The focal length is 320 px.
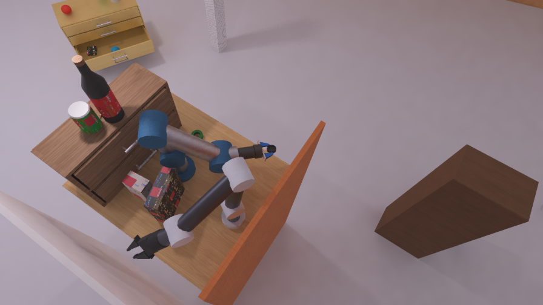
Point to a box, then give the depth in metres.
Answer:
(165, 195), 1.236 metres

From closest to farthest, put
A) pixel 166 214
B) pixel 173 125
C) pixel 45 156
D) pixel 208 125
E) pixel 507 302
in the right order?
pixel 45 156, pixel 166 214, pixel 173 125, pixel 208 125, pixel 507 302

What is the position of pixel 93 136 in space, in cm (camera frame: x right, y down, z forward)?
(-65.4, -5.9, 118.0)

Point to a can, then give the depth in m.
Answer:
[85,117], 1.098 m

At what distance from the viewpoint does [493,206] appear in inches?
57.40

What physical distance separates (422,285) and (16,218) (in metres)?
2.333

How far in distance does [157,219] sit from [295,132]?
159.7 centimetres

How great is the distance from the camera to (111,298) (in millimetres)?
885

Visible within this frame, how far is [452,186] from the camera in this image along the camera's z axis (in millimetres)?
1511

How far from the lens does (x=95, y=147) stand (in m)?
1.161

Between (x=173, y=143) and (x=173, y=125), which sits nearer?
(x=173, y=143)

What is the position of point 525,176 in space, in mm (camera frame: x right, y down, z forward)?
(1189, 112, 1500)

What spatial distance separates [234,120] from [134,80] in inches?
57.18

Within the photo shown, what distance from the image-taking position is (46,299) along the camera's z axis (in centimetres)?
203.8

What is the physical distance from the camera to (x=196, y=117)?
1.649 metres

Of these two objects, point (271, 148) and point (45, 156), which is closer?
point (45, 156)

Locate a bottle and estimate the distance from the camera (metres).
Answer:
[99, 92], 1.056 metres

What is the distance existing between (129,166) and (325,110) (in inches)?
74.05

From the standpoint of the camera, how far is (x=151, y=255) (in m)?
1.157

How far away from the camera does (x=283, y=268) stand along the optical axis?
222.0 cm
